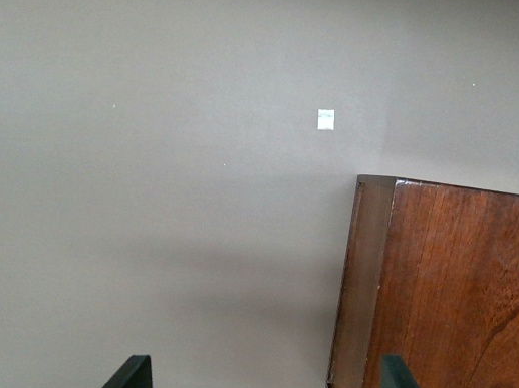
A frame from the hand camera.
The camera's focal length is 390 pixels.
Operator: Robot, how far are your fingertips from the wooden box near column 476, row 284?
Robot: The gap is 31.1 cm.
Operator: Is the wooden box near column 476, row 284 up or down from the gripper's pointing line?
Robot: Move down.
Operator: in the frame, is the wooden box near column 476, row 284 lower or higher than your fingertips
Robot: The wooden box near column 476, row 284 is higher in the frame.
